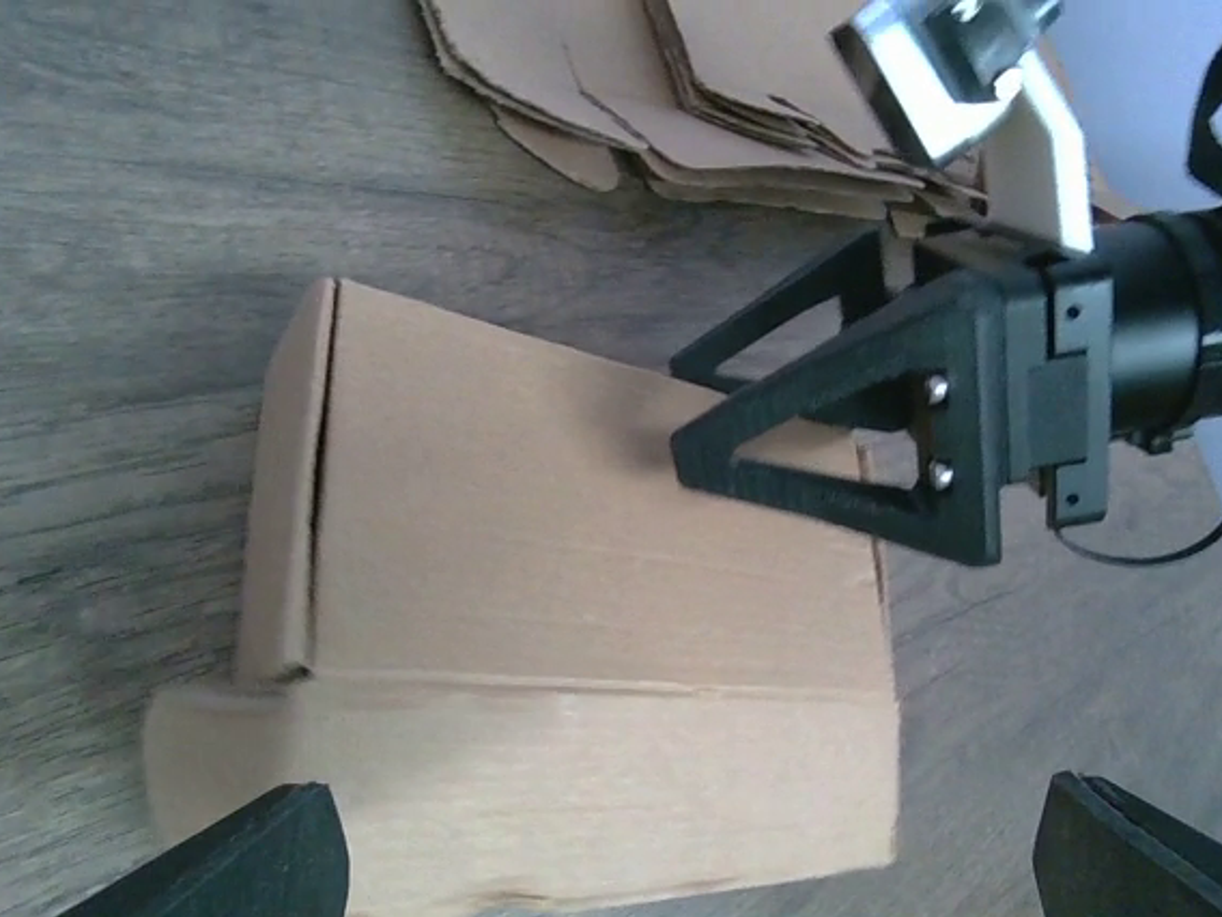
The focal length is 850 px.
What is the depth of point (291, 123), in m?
0.26
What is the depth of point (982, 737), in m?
0.37
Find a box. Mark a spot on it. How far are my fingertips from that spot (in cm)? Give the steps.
Where the fingertips would meet: pixel (691, 831), depth ≈ 9.5 cm
Box: pixel (575, 679), depth ≈ 18.7 cm
Ahead = object depth - fingertip depth = 18.7 - 9.5 = 9.2 cm
Right of the fingertips ≈ -2.5 cm
Down from the fingertips ≈ 0.0 cm
Total distance = sqrt(ahead^2 + right^2 + down^2) = sqrt(9.2^2 + (-2.5)^2 + 0.0^2) = 9.5 cm
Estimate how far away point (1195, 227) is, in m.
0.21
